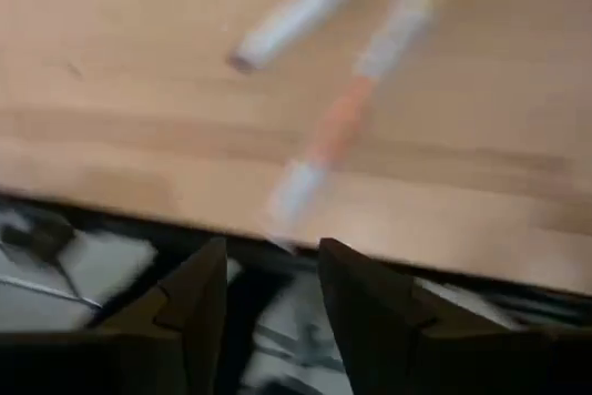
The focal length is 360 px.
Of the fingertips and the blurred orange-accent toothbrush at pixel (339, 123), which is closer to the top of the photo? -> the blurred orange-accent toothbrush at pixel (339, 123)
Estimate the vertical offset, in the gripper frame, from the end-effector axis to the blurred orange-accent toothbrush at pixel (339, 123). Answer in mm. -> 21 millimeters up
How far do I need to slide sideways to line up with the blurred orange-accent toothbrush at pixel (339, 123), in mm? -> 43 millimeters right
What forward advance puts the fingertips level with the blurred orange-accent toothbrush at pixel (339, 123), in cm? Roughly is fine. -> 11 centimeters
